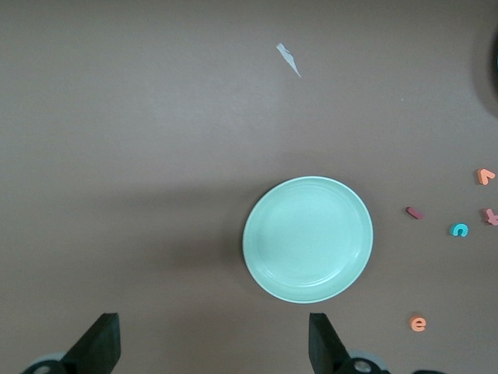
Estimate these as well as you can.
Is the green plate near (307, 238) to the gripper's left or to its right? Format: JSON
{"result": "right"}
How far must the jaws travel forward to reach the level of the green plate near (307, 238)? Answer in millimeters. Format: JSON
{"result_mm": 331}
